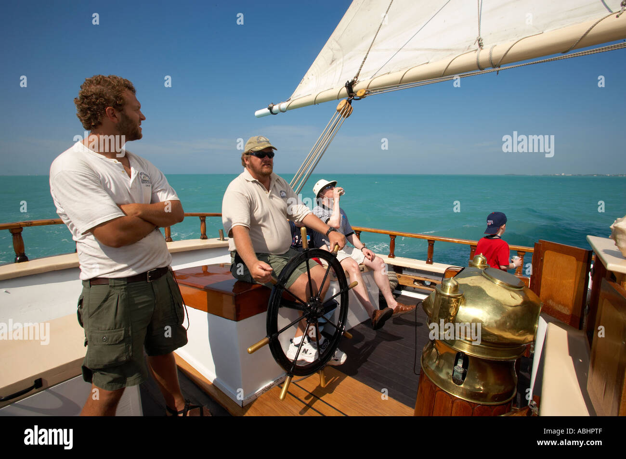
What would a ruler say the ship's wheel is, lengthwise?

~83 cm

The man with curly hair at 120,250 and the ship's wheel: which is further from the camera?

The ship's wheel

